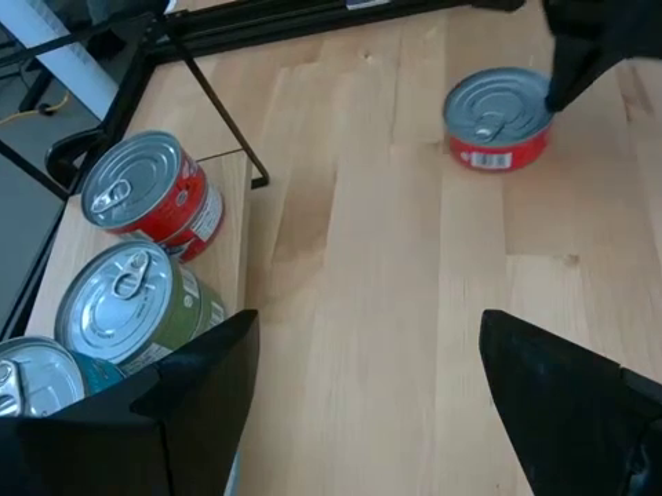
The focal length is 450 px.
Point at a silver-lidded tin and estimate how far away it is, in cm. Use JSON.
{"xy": [26, 378], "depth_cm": 18.3}
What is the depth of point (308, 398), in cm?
31.2
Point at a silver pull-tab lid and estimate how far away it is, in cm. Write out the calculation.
Position in the image: (133, 270)
Endpoints: (118, 296), (148, 254)
Size in the image = sqrt((148 - 118)**2 + (296 - 254)**2) = 52 px
Actual size ~ 3.1 cm
Depth = focal length * actual size / size in the image = 450 * 3.1 / 52 = 26.8 cm
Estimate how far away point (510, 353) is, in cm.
9.1
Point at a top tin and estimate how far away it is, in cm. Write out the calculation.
Position in the image: (498, 115)
Endpoints: (444, 107), (545, 107)
Size in the image = 545 - 444 = 101 px
Actual size ~ 7.5 cm
Depth = focal length * actual size / size in the image = 450 * 7.5 / 101 = 33.4 cm
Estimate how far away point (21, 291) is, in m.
1.654
